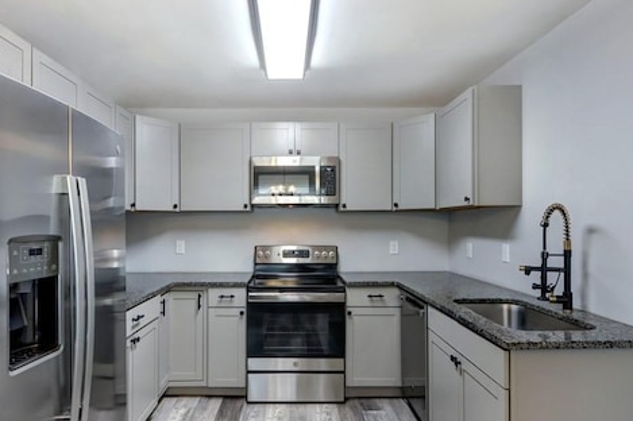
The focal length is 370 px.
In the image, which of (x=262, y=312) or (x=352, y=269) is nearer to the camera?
(x=262, y=312)

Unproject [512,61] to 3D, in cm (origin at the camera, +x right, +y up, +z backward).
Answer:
(126, 96, -259)

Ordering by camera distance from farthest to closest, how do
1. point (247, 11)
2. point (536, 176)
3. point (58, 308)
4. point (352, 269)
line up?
1. point (352, 269)
2. point (536, 176)
3. point (247, 11)
4. point (58, 308)

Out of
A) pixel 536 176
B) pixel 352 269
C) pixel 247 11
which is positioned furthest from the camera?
pixel 352 269

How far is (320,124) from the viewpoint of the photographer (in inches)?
128

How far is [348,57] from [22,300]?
2.14 m

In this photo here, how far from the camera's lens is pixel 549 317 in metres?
1.93

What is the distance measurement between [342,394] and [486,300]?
1.30 meters

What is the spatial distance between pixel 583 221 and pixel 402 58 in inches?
55.1

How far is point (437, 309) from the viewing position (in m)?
2.15

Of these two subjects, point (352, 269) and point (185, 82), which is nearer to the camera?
point (185, 82)

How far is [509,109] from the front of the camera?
2490 millimetres

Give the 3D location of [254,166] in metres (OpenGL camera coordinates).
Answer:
(-0.53, 0.36, -3.14)

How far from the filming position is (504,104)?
2.49 metres

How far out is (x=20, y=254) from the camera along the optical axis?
3.18 ft

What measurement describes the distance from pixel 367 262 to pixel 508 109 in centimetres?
168

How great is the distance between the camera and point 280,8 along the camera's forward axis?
5.81 feet

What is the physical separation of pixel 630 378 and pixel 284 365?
2.01m

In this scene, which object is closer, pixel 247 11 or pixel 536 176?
pixel 247 11

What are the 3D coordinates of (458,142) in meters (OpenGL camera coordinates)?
(0.97, 0.46, -2.68)

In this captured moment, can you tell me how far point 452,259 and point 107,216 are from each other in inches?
117

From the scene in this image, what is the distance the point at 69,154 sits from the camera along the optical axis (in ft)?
3.84

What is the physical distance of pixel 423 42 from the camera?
2.29 meters
